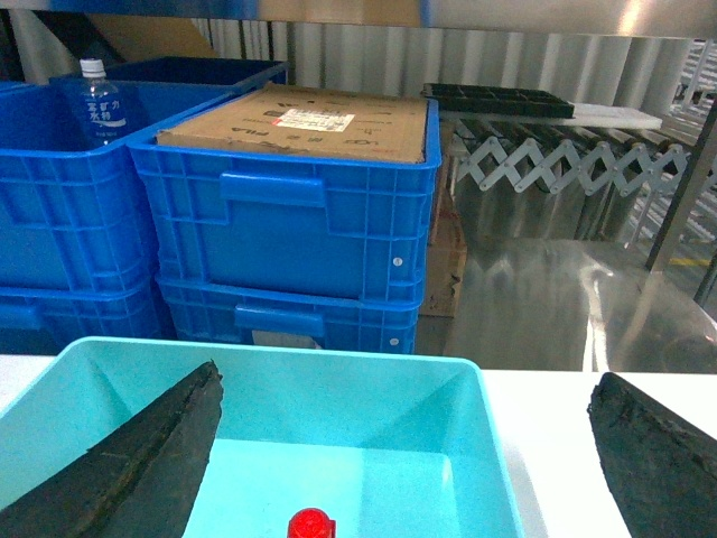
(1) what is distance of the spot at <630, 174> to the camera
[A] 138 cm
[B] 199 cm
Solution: [A] 138 cm
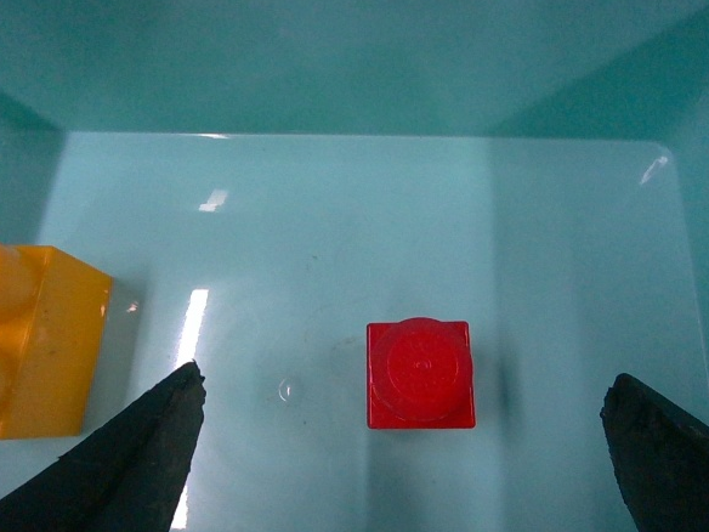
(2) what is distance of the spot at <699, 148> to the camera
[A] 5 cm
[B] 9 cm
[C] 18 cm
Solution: [C] 18 cm
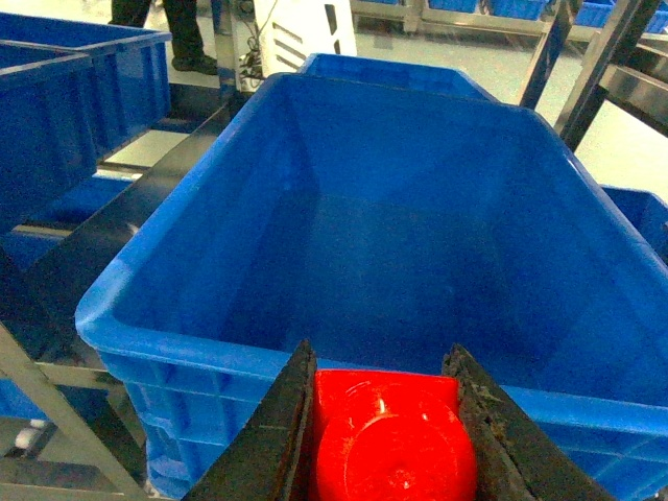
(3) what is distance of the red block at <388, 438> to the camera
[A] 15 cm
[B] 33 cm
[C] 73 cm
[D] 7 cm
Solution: [D] 7 cm
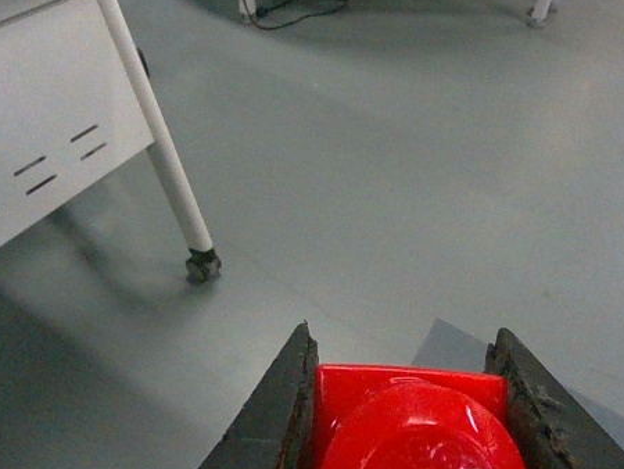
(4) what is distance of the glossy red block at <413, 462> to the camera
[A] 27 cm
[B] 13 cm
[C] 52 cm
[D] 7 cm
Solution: [D] 7 cm
